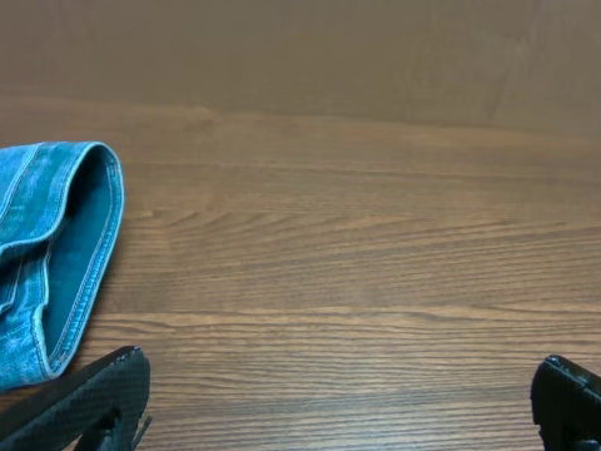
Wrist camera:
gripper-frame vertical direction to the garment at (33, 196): down
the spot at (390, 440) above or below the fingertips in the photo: below
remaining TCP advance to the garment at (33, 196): 169 mm
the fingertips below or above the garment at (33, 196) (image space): below
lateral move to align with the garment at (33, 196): 199 mm to the left
